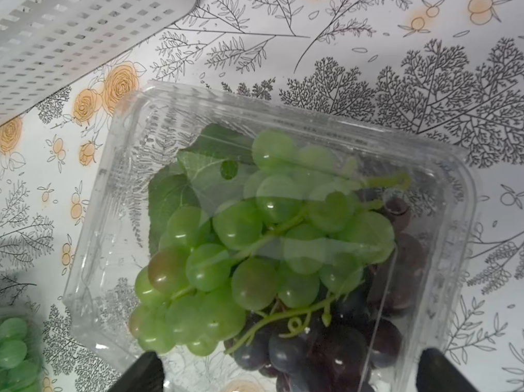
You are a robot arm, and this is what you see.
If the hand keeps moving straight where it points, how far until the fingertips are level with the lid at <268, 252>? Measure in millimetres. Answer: 49
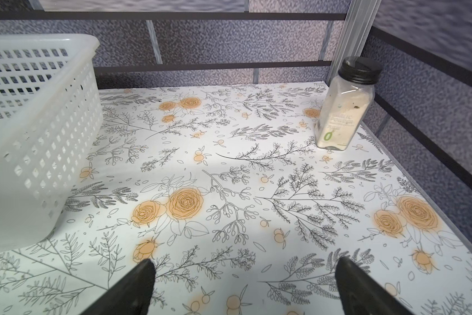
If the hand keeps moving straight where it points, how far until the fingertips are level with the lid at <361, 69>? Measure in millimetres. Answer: 168
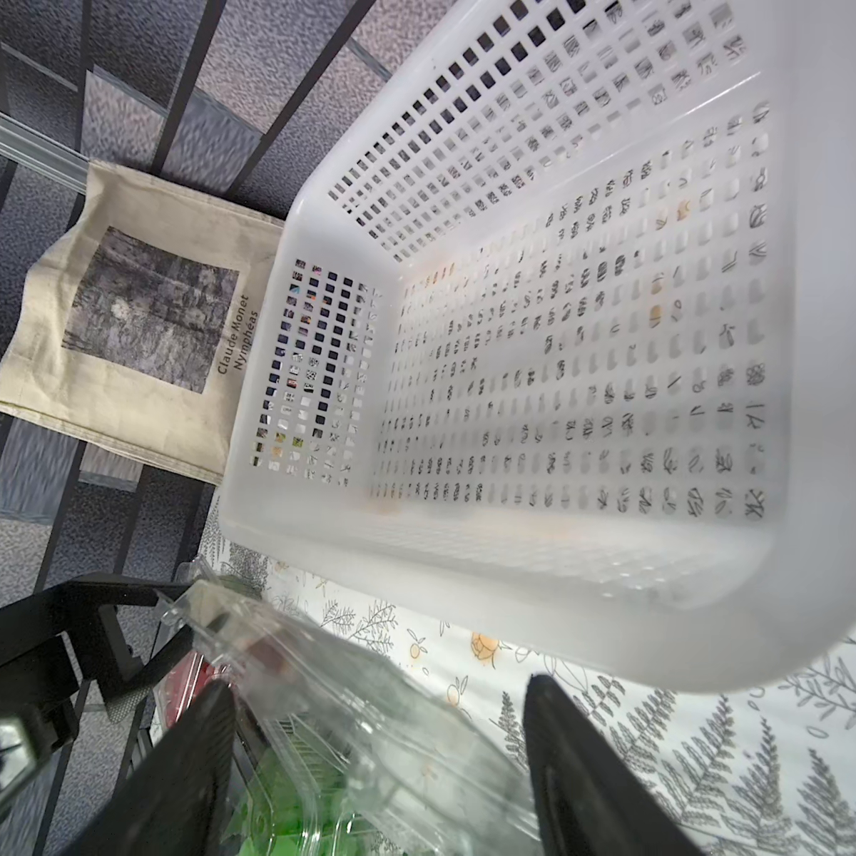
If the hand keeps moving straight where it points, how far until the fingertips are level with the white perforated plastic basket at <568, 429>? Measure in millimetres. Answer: 159
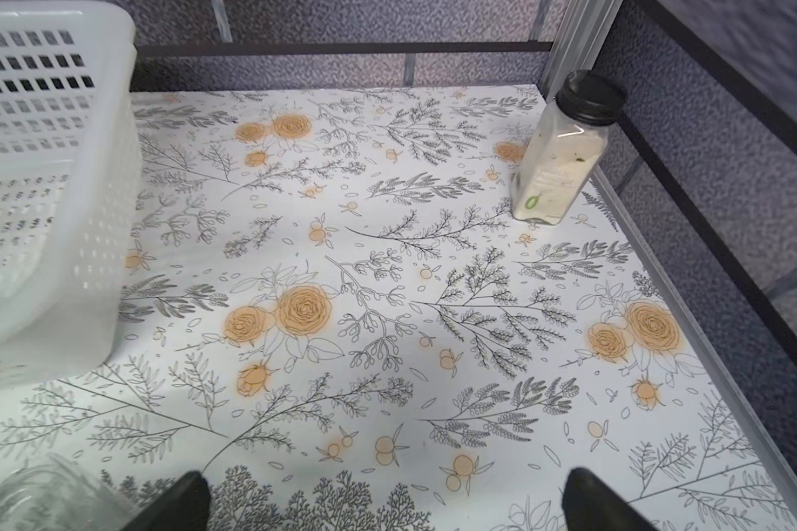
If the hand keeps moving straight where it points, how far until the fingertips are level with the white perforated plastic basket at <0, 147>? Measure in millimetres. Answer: 246
